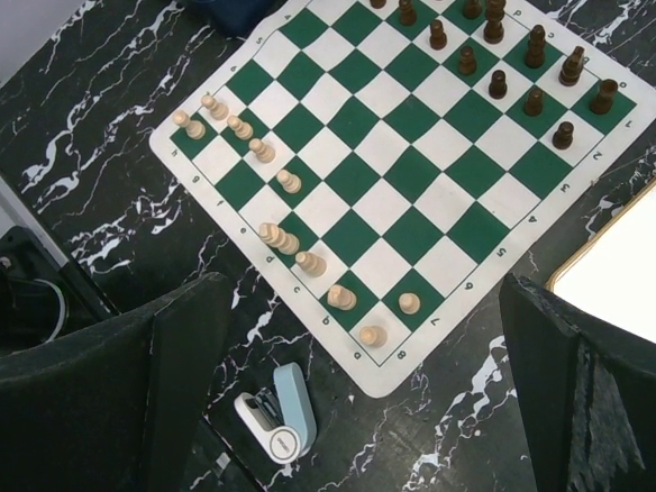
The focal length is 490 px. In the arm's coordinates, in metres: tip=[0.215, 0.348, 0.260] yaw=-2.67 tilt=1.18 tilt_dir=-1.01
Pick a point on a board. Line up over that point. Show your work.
Board: pixel (440, 182)
Spot straight below the gripper: (441, 338)
Gap right in the image ≈ 0.005 m
Gap up in the image ≈ 0.127 m
Image right, in the arm's axes = (cos(yaw), sin(yaw)) = (cos(-2.67), sin(-2.67)) = (-0.891, -0.454)
Image up, in the arm's axes = (-sin(yaw), cos(yaw)) = (0.454, -0.891)
Move = gap right × image right + gap up × image up = 0.005 × (-0.891, -0.454) + 0.127 × (0.454, -0.891) = (0.053, -0.115) m
Goal = tip + move = (0.215, 0.348) + (0.053, -0.115) = (0.268, 0.233) m
Distance to move = √(0.053² + (-0.115)²) = 0.127 m
Already lined up (within 0.02 m)? 0.127 ≥ 0.02, so no
